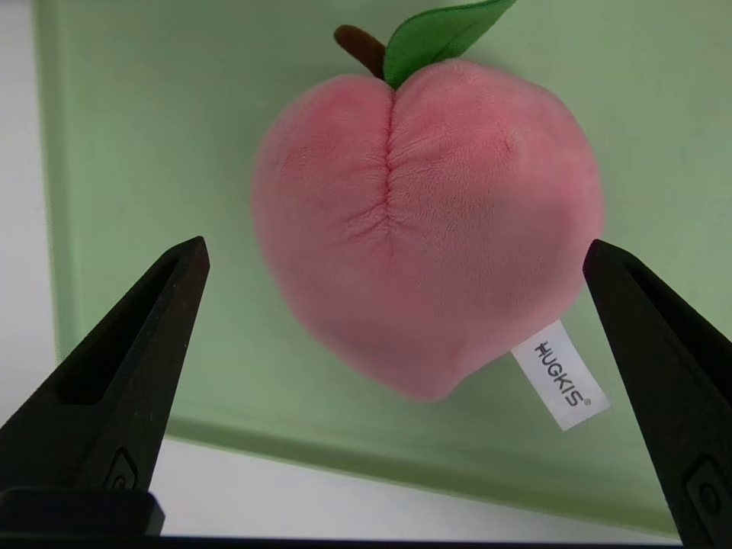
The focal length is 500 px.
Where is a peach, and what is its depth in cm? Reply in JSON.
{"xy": [424, 229], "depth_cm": 14.9}
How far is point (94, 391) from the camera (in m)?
0.079
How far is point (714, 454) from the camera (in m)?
0.071
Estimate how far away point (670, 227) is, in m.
0.207
